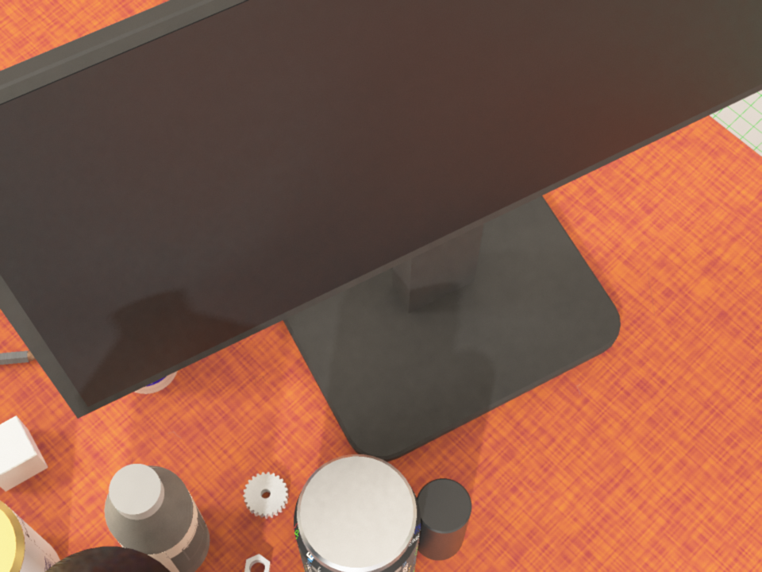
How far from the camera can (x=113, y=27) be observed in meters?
0.470

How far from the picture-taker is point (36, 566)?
760mm

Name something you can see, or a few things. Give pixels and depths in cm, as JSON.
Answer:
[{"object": "gear", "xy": [269, 503], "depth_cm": 84.5}, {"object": "cylinder", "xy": [443, 518], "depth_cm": 76.6}]

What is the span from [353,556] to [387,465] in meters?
0.057

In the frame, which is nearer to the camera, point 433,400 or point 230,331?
point 230,331

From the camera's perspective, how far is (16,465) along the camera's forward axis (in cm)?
83.1

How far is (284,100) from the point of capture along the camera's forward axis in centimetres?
56.0

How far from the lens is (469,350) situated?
35.01 inches

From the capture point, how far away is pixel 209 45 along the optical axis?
0.499 m

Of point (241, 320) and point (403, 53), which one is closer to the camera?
point (403, 53)

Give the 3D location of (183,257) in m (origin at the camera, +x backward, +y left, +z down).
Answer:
(-0.639, 0.102, -0.015)

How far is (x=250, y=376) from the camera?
2.925ft

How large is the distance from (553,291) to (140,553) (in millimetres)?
410

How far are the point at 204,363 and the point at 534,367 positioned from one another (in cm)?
23.8

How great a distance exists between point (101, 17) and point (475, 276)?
0.385 meters

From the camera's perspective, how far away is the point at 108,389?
0.731 m

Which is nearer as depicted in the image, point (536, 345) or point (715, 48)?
point (715, 48)

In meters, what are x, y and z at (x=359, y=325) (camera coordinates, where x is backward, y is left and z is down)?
(-0.897, 0.016, 0.029)
